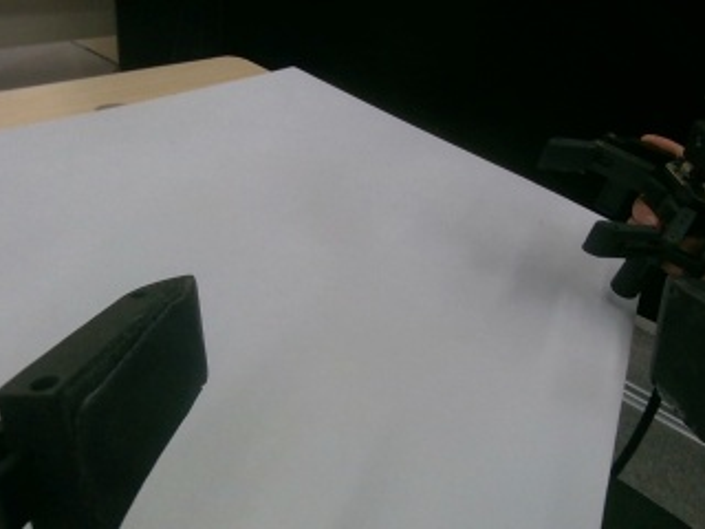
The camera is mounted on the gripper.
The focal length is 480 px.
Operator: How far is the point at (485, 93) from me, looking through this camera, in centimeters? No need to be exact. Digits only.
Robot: 96
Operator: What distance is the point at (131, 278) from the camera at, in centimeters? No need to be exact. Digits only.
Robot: 30
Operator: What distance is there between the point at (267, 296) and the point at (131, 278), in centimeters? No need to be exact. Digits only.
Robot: 8
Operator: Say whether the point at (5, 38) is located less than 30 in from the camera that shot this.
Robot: No.
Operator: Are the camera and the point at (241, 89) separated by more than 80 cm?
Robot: No.
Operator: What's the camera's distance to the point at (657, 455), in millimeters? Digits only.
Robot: 1172
